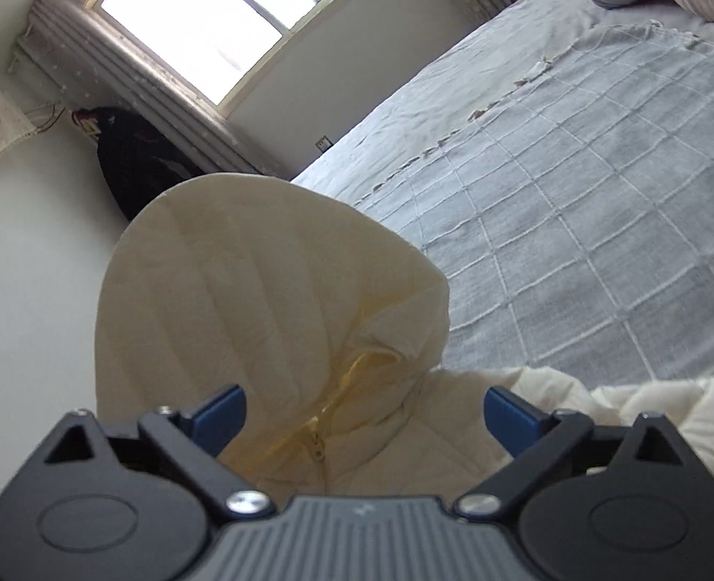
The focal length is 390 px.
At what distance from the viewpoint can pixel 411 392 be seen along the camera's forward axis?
254 mm

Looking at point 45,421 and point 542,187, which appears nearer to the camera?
point 542,187

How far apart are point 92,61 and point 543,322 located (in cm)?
269.1

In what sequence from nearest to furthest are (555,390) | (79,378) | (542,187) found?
(555,390) < (542,187) < (79,378)

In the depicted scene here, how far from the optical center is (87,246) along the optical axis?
1767mm

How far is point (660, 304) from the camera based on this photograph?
19.5cm

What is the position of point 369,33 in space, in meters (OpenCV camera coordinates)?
(0.067, -1.420, 1.855)

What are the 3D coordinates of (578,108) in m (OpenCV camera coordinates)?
(0.263, -0.218, 0.381)

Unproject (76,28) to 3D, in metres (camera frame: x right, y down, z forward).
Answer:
(-1.751, -1.634, 1.561)

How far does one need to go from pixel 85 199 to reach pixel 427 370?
2.374m

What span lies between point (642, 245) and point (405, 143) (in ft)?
1.893

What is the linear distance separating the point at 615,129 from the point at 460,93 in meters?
0.454

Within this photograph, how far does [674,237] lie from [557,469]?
24.1 cm

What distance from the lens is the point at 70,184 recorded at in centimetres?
181.1

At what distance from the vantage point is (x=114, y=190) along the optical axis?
1.965 m

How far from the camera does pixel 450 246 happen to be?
41.0 centimetres

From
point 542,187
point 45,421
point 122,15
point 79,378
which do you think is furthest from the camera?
point 122,15

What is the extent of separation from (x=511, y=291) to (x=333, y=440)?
18.3cm

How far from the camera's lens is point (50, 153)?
1.744m

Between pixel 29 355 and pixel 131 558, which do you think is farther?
pixel 29 355

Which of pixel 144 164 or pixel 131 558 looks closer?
pixel 131 558

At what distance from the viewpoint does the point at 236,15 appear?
6.175 feet

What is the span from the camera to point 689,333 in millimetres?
168
